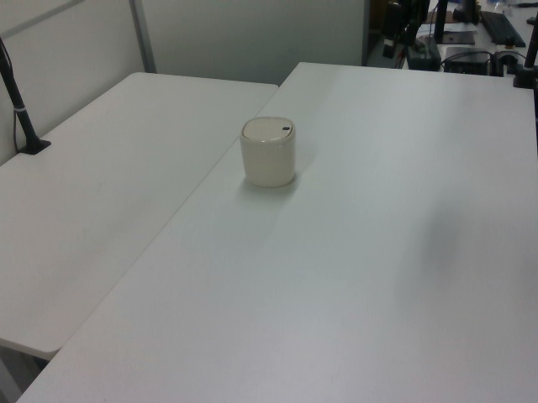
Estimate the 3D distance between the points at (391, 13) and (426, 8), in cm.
13.4
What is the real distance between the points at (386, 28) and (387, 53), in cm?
4.8
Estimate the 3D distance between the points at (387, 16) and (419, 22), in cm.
11.6
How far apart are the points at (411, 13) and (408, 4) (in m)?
0.02
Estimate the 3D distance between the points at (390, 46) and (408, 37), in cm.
10.1
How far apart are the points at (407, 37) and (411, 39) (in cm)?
1.0
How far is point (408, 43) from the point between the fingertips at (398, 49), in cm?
4.3
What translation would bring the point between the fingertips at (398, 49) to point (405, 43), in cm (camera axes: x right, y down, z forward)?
2.1, -2.3, 3.0
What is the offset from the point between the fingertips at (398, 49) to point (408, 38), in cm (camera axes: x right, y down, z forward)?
2.4, -3.0, 2.2
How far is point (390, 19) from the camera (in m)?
0.93
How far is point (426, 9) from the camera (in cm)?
101.4
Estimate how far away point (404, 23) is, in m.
0.95
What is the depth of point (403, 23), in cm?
94.8
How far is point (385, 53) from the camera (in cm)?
97.9
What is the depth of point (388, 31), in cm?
93.9
